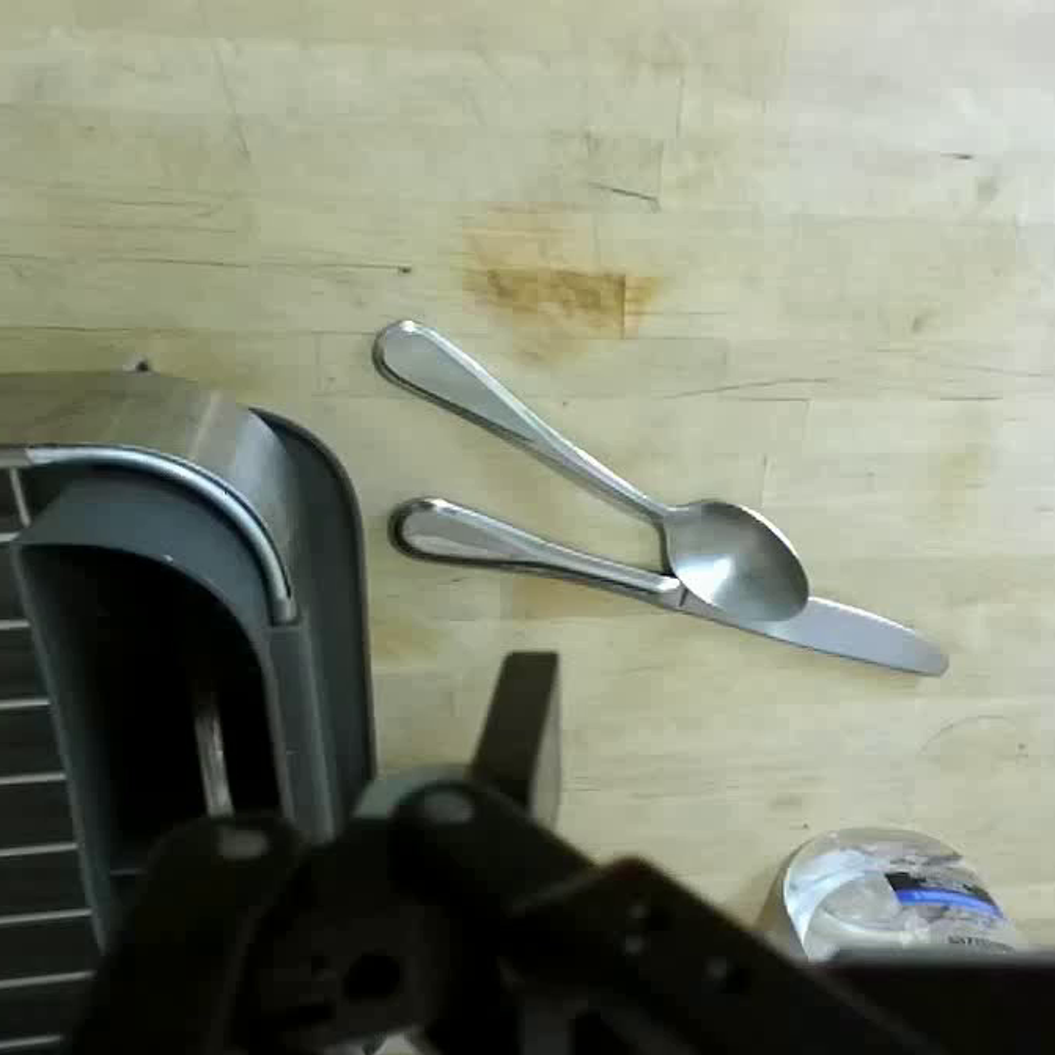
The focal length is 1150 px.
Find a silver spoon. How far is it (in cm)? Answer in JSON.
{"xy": [733, 560], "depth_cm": 47.1}
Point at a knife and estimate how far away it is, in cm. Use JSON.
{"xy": [445, 532], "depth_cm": 44.2}
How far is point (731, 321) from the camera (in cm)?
43.0
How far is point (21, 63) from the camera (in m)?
0.35
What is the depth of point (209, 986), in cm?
8.9
